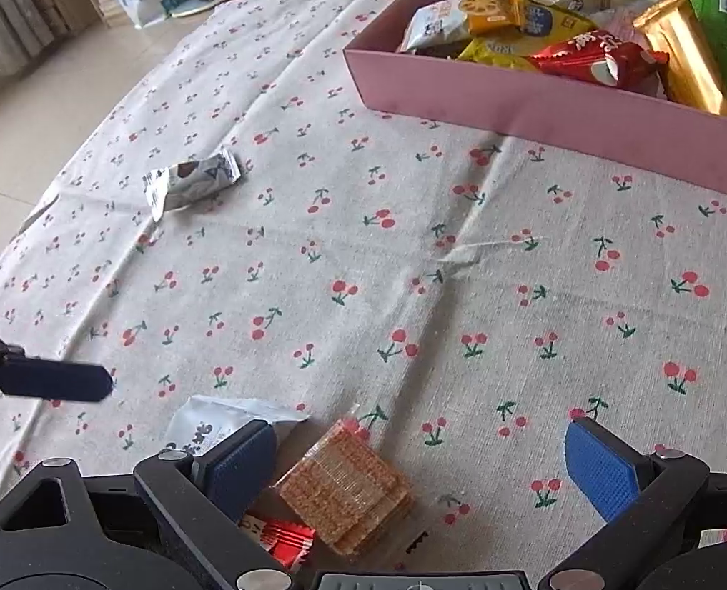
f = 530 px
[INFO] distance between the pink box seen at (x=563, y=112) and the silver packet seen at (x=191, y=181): 8.6 inches.
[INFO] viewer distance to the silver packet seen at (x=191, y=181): 12.4 inches.
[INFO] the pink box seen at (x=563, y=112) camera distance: 9.3 inches.
